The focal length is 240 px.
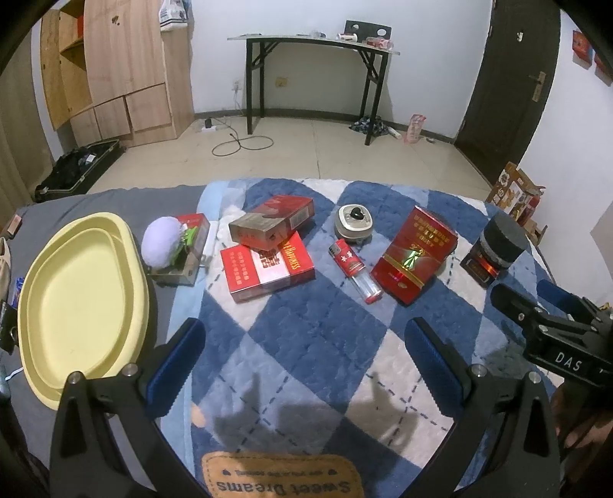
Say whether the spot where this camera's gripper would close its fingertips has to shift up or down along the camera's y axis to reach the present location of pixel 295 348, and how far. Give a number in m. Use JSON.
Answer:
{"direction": "down", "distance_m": 0.056}

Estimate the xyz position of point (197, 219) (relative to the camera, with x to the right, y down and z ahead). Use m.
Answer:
(-0.127, -0.041, 0.261)

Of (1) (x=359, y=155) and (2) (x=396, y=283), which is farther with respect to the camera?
(1) (x=359, y=155)

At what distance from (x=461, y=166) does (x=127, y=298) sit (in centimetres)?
219.7

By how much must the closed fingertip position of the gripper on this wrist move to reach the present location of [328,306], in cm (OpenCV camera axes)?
(2.7, 2.0, 10.8)

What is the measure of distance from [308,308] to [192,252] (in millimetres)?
142

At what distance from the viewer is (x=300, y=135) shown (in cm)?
147.1

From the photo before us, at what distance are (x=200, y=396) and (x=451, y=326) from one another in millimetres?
284

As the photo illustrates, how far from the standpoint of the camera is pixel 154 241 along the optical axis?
8.59 inches

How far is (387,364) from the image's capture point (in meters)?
0.206

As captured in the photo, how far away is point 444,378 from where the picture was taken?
0.063 meters

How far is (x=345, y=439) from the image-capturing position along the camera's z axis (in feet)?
0.539

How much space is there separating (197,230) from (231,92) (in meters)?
1.846

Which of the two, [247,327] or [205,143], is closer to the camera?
[247,327]

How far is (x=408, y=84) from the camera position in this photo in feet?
4.735

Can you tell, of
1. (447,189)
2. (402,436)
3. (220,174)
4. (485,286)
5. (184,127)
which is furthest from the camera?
(184,127)

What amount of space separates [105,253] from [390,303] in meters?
0.383

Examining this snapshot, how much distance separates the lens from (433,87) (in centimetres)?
141.5

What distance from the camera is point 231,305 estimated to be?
9.13 inches

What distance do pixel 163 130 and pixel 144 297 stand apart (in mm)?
1684

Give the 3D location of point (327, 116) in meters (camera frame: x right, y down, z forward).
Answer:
(0.202, -1.136, 1.701)

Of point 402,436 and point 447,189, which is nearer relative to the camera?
point 402,436

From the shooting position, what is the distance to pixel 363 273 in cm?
25.0

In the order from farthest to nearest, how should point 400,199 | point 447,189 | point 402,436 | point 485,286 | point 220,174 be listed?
point 447,189 → point 220,174 → point 400,199 → point 485,286 → point 402,436

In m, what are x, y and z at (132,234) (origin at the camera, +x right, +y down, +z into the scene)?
(-0.242, -0.028, 0.269)

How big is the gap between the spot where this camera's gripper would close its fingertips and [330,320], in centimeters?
10.8

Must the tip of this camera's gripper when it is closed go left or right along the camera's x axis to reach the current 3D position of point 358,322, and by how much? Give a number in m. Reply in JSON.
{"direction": "right", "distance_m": 0.057}
